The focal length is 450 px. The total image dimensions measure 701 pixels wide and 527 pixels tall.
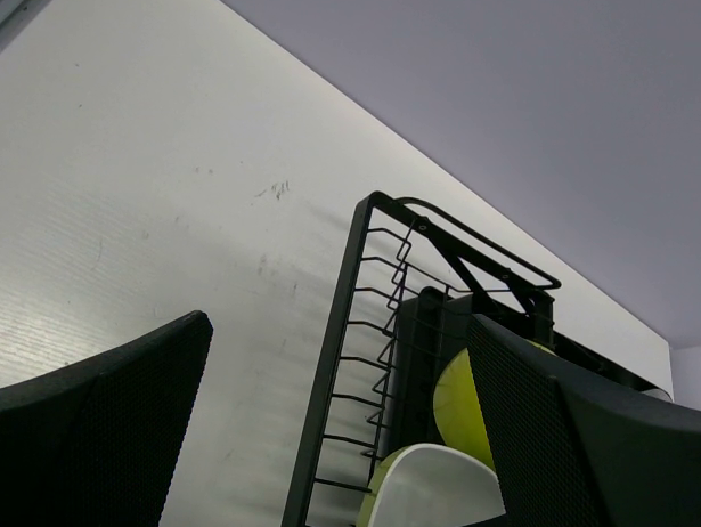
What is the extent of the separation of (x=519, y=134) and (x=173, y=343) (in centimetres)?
50.3

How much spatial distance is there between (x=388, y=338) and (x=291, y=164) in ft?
0.704

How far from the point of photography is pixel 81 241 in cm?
34.8

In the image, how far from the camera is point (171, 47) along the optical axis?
1.433 ft

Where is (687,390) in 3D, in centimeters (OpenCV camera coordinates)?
(66.5, 25.1, 86.1)

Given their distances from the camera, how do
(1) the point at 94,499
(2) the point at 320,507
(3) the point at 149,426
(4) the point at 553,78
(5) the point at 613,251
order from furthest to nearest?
(5) the point at 613,251 → (4) the point at 553,78 → (2) the point at 320,507 → (3) the point at 149,426 → (1) the point at 94,499

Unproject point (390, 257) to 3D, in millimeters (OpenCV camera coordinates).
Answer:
(47, -7, 521)

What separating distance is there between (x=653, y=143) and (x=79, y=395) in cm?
58.5

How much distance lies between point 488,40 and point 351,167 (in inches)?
7.58

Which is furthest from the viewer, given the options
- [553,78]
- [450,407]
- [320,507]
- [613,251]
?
[613,251]

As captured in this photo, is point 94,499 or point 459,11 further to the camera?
point 459,11

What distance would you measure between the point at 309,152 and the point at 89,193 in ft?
0.736

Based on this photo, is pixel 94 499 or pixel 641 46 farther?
pixel 641 46

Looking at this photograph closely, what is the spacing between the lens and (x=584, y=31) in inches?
15.95

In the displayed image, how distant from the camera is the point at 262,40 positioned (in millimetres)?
497

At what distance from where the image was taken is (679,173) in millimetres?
517

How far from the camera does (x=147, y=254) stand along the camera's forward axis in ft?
1.225

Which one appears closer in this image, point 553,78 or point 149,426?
point 149,426

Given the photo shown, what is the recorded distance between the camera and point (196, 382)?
0.139m

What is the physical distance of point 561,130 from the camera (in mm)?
504

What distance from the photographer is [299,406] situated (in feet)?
1.349

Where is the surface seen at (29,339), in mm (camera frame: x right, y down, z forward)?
(-227, 53, 312)

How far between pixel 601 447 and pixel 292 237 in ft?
1.324
